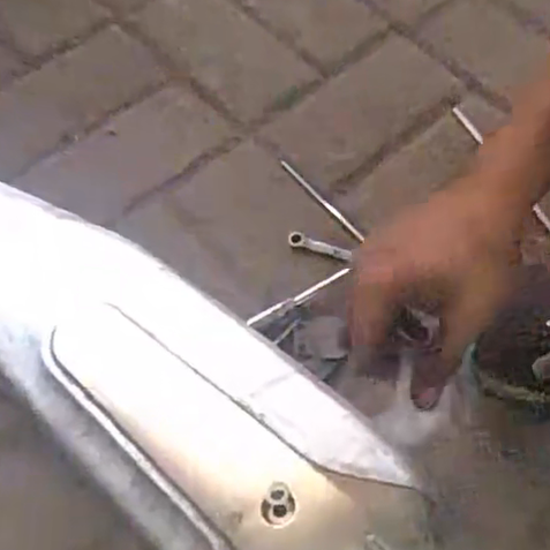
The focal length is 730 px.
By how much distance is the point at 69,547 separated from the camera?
0.540 meters

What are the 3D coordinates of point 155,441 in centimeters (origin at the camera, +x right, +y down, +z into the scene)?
(-8.0, 11.2, 51.3)

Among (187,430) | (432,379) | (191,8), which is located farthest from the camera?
(191,8)

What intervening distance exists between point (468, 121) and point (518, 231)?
28.8 cm

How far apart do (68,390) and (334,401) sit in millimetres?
188

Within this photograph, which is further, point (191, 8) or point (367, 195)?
point (191, 8)

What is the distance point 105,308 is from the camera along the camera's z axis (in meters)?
0.571

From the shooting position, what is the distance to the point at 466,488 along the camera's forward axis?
20.87 inches

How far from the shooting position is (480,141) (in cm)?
68.1

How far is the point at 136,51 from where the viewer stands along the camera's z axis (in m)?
0.793

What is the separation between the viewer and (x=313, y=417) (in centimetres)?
51.9

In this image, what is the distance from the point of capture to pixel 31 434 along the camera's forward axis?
1.877 ft

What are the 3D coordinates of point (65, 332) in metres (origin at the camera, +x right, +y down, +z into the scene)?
(-0.156, 0.042, 0.572)

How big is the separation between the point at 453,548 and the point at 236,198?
347 millimetres

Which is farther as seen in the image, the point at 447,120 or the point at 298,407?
the point at 447,120

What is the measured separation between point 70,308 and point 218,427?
0.522ft

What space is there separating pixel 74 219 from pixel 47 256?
0.050 m

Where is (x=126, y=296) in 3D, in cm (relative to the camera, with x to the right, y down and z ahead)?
(-11.2, 1.6, 57.6)

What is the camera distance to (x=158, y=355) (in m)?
0.540

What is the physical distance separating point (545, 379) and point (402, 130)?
0.289 meters

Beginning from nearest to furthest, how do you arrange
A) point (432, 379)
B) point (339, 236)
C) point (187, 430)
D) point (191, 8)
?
point (432, 379), point (187, 430), point (339, 236), point (191, 8)

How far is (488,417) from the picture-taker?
53.1 cm

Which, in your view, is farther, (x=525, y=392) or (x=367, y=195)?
(x=367, y=195)
